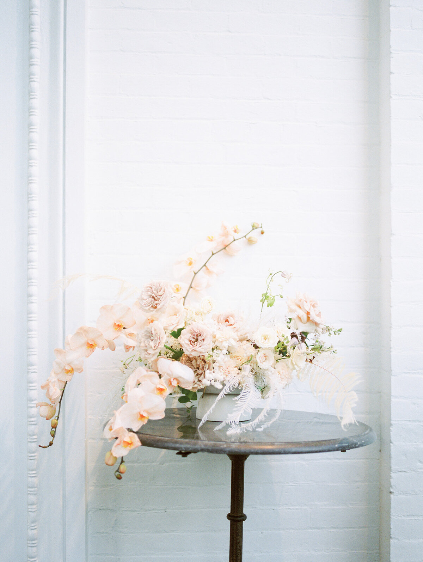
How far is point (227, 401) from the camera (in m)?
1.14
